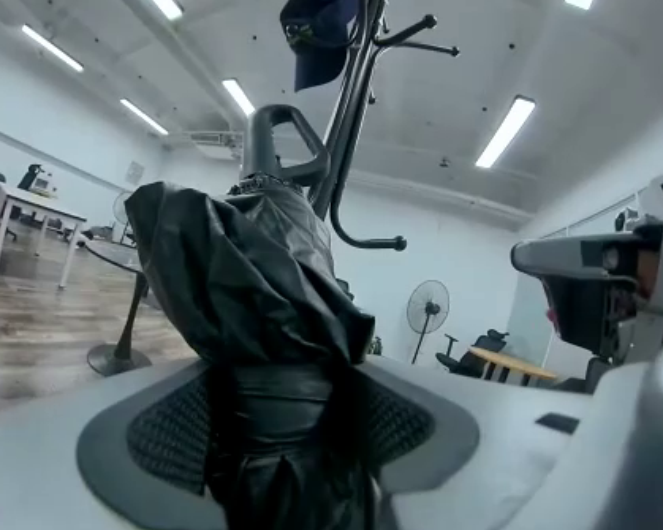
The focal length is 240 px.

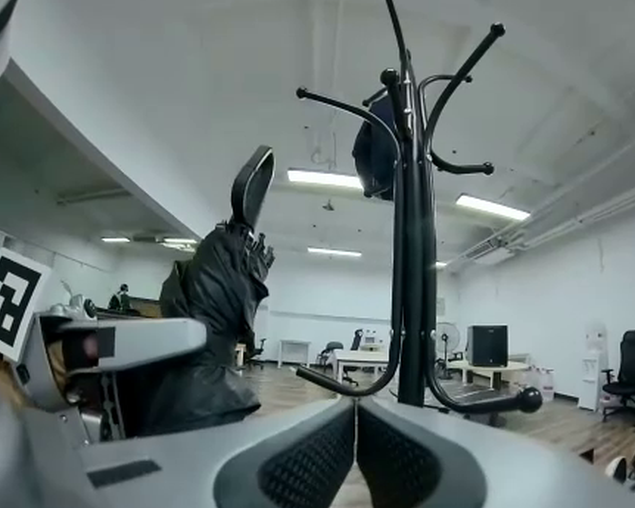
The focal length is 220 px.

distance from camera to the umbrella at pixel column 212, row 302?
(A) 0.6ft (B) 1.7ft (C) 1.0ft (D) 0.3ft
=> A
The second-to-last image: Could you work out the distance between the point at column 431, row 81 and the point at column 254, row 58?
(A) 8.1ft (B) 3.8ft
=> A
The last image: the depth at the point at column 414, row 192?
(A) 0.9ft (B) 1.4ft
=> A
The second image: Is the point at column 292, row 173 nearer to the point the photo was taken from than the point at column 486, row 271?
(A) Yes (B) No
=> A
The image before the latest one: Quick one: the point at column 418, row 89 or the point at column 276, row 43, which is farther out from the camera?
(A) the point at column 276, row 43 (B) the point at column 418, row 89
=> B
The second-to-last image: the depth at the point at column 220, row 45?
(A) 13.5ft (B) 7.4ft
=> B
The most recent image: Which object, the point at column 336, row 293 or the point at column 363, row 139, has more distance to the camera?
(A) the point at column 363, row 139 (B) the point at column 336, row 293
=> B
